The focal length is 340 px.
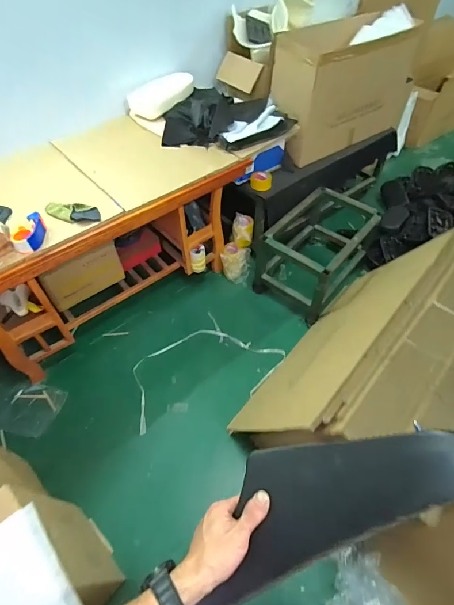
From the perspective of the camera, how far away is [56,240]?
47.46 inches

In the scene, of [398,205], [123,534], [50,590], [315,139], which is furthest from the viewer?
[398,205]

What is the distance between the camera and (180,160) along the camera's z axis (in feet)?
4.965

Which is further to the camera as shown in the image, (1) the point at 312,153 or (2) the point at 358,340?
(1) the point at 312,153

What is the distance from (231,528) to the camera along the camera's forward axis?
404mm

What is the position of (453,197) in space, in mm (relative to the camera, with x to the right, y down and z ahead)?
(1450, -671, 2196)

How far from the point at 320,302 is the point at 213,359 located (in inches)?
23.51

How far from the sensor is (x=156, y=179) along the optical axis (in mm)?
1440

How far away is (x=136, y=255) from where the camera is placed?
1857 millimetres

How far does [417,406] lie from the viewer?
0.881m

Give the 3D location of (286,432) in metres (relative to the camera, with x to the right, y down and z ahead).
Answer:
(0.171, 0.373, 0.971)

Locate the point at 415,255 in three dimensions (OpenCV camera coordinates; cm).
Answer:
(81.0, -20.0, 147.2)

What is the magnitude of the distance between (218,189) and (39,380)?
4.057 feet

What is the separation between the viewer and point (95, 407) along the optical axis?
4.965 ft

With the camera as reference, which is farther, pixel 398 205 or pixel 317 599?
pixel 398 205

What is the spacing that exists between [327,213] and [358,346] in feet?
4.738

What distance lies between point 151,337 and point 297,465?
1.517 metres

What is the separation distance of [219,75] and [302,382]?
1.742m

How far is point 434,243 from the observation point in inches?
55.40

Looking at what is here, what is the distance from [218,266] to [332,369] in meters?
1.022

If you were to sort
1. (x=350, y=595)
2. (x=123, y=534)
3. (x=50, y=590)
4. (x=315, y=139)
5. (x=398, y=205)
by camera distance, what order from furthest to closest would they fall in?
(x=398, y=205)
(x=315, y=139)
(x=123, y=534)
(x=350, y=595)
(x=50, y=590)

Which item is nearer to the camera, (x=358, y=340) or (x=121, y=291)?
(x=358, y=340)

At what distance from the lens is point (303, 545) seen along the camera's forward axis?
397mm
